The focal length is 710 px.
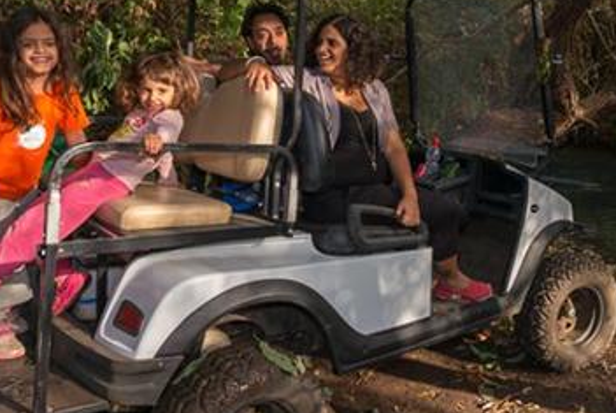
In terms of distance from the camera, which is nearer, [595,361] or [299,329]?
[299,329]

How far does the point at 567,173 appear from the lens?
1273cm

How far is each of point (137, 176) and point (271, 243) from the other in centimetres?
55

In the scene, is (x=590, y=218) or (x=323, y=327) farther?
(x=590, y=218)

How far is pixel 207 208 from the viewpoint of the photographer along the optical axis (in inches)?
106

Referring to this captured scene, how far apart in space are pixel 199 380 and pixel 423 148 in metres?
1.87

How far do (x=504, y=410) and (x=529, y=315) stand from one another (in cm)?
44

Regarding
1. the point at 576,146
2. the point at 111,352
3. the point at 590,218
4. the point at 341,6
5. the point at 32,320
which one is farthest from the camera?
the point at 576,146

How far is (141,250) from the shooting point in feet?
8.33

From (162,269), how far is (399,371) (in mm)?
1680

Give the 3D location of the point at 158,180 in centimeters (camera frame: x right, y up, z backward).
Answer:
(-59, 12, -317)

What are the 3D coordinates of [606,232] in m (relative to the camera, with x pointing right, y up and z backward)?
(3.84, -0.37, -8.80)

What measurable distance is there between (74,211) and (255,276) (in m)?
0.71

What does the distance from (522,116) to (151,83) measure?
5.81ft

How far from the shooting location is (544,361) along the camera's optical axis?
3444 mm

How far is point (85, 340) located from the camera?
2550 mm

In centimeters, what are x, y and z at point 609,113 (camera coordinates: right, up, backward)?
(319, 96, -710)

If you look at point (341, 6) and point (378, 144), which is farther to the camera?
point (341, 6)

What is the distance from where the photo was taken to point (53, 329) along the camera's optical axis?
2.67 m

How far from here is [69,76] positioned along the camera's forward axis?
3421 mm

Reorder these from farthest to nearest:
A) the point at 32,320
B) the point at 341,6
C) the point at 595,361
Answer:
the point at 341,6, the point at 595,361, the point at 32,320

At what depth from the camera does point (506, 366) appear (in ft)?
12.0

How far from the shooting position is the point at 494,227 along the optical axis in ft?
11.9
